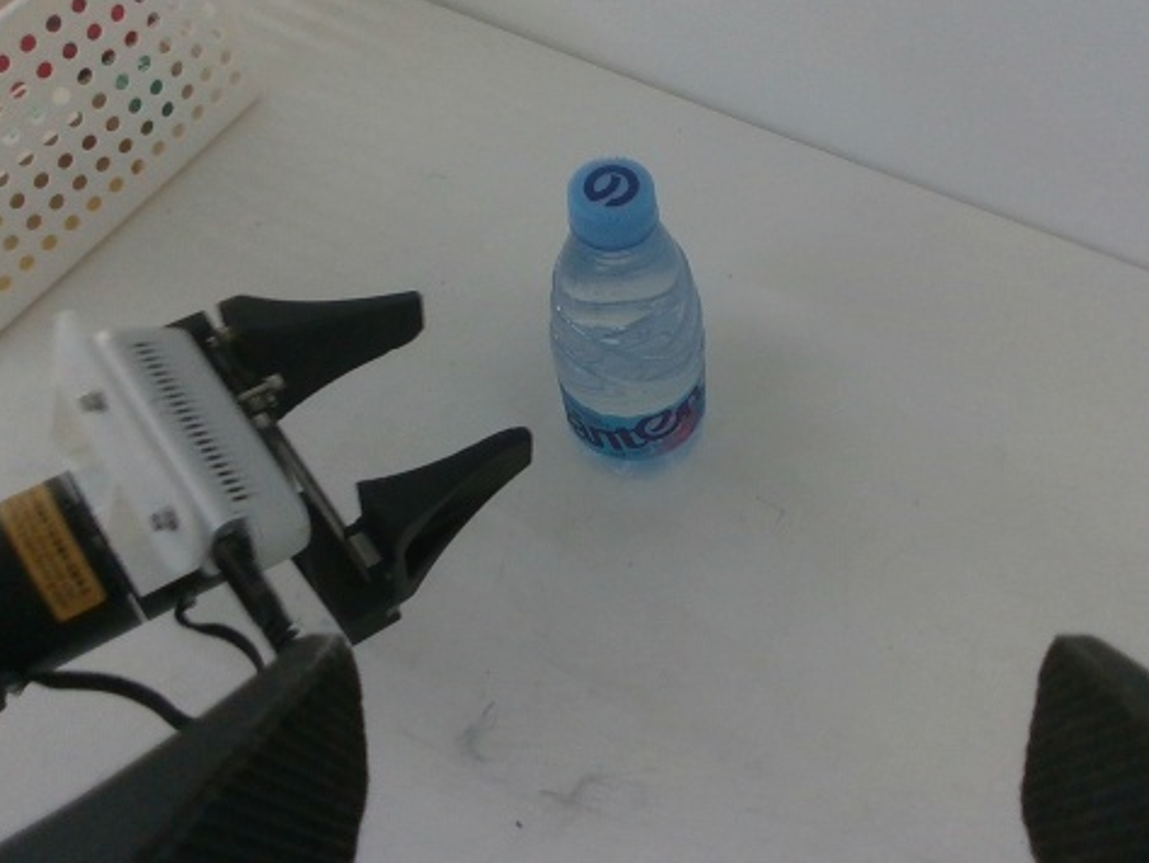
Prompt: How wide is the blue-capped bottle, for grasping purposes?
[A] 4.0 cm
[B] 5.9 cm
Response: [B]

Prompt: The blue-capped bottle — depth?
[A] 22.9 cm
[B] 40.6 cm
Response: [B]

